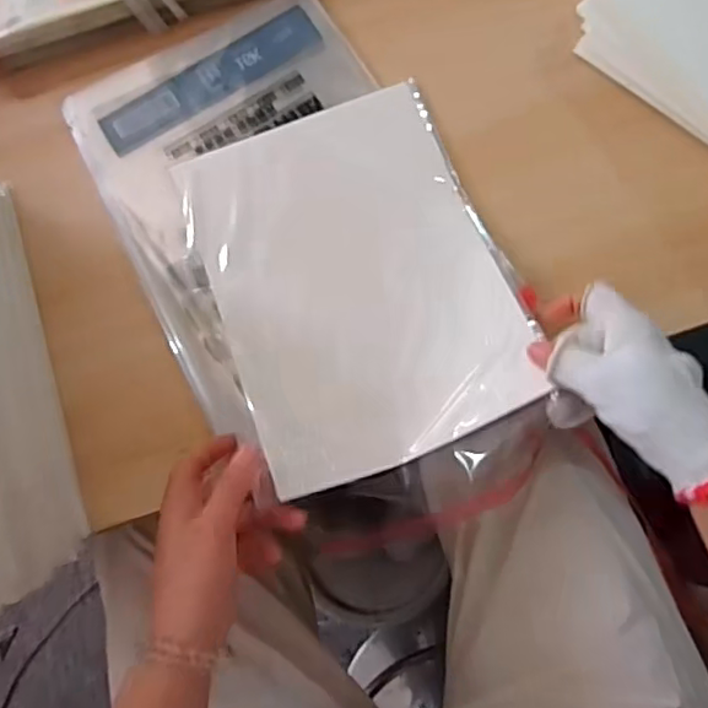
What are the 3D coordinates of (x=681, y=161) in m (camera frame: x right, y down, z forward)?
(0.234, -0.138, 0.494)

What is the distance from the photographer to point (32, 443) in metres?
0.47

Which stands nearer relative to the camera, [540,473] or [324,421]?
[324,421]

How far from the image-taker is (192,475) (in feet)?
1.48

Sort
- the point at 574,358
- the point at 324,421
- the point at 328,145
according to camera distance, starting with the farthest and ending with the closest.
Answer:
the point at 328,145, the point at 324,421, the point at 574,358

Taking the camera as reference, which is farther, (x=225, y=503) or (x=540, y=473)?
(x=540, y=473)

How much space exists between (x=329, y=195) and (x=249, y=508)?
0.23 metres

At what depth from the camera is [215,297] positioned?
51.1 cm

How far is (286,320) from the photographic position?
19.90 inches

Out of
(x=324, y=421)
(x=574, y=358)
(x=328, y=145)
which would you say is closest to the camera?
(x=574, y=358)

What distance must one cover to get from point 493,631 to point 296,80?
452 mm

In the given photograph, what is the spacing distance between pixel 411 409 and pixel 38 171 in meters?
0.35

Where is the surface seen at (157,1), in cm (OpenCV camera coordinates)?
(-15.2, -27.2, 52.7)

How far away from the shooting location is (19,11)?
0.53m

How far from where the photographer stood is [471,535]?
1.962ft

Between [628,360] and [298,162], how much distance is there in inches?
10.96

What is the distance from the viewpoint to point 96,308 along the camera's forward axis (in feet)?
1.77

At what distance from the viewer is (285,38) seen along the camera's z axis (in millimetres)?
549

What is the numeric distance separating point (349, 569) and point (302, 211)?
660mm

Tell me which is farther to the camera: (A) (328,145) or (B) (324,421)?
(A) (328,145)

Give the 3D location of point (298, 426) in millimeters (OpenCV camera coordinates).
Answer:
(-37, 47, 477)

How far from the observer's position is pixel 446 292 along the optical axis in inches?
19.59

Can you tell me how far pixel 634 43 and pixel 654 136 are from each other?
7.0 centimetres
